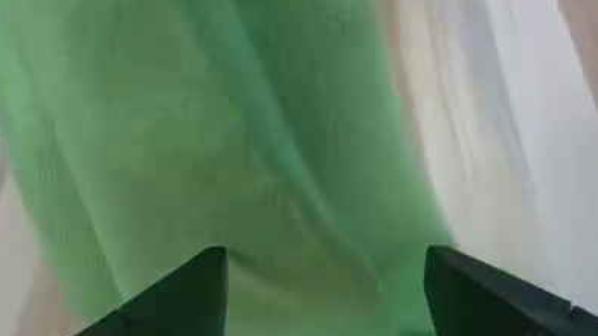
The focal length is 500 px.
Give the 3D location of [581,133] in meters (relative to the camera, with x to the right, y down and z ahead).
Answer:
(0.151, -0.018, 0.271)

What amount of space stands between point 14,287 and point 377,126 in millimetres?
225

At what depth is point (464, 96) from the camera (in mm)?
293

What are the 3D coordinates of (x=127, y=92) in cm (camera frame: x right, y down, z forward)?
(-4.7, -2.1, 13.4)

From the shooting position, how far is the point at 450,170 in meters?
0.267

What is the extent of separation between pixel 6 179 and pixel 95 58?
216 millimetres

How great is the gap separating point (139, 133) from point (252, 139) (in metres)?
0.032

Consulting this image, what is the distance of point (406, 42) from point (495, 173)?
0.352ft

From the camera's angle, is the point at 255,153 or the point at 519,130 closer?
the point at 255,153

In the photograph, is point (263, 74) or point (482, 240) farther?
point (482, 240)

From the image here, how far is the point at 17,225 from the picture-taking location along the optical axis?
280 millimetres

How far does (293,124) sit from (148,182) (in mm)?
47

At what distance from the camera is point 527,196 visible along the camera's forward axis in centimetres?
25.4

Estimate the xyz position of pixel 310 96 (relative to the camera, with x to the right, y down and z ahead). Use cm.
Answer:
(0.3, -1.9, 13.1)

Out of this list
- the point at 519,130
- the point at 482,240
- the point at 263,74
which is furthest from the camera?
the point at 519,130

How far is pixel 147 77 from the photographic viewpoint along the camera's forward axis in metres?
0.131

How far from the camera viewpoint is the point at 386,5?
343 mm

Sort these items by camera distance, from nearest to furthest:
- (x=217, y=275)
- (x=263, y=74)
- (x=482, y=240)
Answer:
(x=217, y=275), (x=263, y=74), (x=482, y=240)

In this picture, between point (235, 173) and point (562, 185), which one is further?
point (562, 185)

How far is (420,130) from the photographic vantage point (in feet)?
0.930

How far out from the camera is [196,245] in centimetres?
15.6

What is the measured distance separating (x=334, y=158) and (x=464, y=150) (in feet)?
0.507

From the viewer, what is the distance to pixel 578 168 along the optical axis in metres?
0.259
